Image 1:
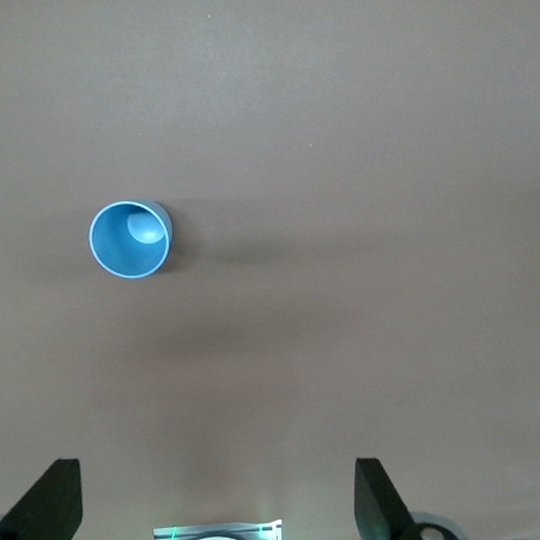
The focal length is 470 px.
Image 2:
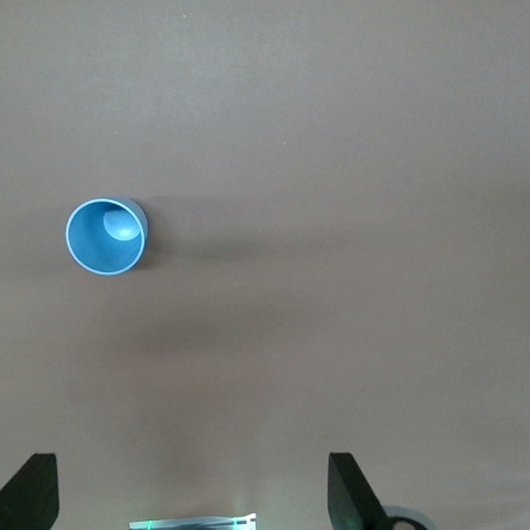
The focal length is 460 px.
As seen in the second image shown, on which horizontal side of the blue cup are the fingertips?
right
